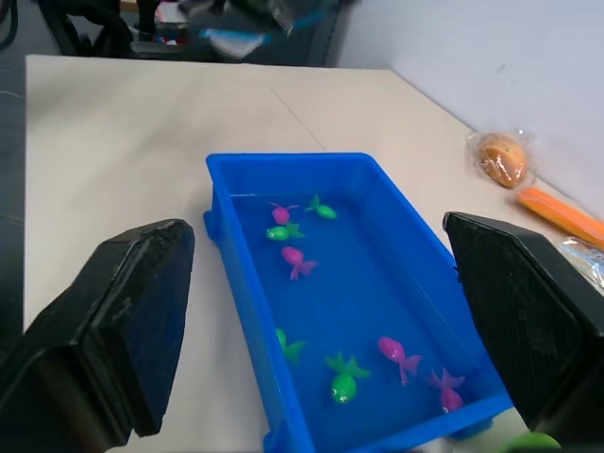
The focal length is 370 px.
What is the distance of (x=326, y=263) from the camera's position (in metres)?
0.36

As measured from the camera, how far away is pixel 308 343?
29.5 cm

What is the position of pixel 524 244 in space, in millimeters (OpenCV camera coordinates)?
(42, 4, 69)

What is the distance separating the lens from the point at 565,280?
62mm

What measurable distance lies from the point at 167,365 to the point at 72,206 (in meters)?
0.37

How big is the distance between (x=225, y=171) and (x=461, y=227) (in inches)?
11.10

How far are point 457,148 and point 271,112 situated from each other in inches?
13.18

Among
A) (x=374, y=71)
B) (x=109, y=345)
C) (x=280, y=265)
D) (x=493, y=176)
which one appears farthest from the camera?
(x=374, y=71)

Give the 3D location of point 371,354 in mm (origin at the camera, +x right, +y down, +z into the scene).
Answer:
(56, 106, 297)

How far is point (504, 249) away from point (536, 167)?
732 mm

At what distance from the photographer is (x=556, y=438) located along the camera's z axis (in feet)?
0.20

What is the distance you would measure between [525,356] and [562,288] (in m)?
0.02

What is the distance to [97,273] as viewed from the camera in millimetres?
66

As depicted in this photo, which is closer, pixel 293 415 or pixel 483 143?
pixel 293 415

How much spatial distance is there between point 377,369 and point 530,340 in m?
0.24

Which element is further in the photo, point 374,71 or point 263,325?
point 374,71

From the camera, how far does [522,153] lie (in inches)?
24.09

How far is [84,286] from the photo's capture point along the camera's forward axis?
63mm

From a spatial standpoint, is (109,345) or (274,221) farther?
(274,221)

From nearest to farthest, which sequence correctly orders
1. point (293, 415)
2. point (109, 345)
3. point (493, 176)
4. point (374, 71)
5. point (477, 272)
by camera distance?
point (109, 345)
point (477, 272)
point (293, 415)
point (493, 176)
point (374, 71)

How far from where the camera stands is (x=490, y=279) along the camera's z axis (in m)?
0.08

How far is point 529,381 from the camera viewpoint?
2.63 inches

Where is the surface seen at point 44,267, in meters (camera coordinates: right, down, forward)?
(-0.221, 0.038, 0.314)
